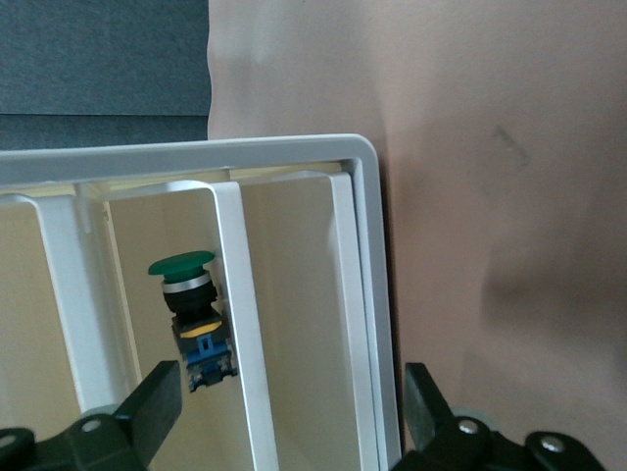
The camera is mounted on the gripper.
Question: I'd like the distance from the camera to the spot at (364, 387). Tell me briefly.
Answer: Depth: 0.228 m.

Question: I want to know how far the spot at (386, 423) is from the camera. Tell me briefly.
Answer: That's 0.227 m.

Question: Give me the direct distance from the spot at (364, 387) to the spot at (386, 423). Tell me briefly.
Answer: ~0.025 m

